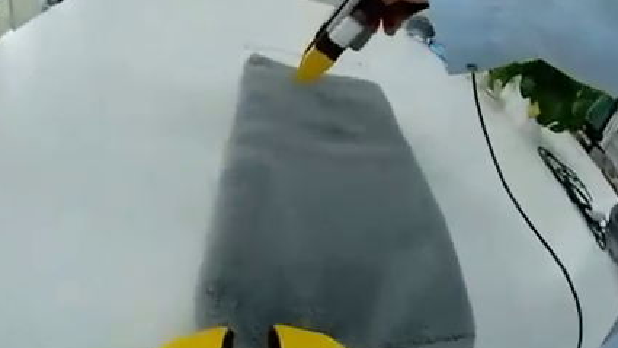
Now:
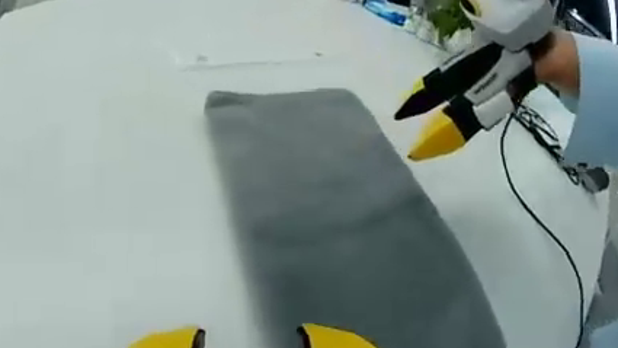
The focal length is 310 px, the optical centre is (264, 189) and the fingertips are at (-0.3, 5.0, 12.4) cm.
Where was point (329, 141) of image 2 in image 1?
[339, 108]
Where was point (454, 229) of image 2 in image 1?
[440, 203]
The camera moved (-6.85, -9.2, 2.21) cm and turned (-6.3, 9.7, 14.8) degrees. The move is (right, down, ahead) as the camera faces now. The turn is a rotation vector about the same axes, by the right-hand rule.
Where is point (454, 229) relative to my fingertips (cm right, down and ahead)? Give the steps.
Match in image 1: (440, 203)
Lens distortion: too large to triangulate
Depth by eye ≈ 27.4 cm
Right of the camera ≈ 19.6 cm
Down from the camera ≈ 4.1 cm
From the fingertips = (right, down, depth) - fingertips = (19.6, 4.1, 27.4) - (-0.3, 5.0, 12.4) = (19.9, -0.9, 15.0) cm
Would closing now pinch that exact spot? no
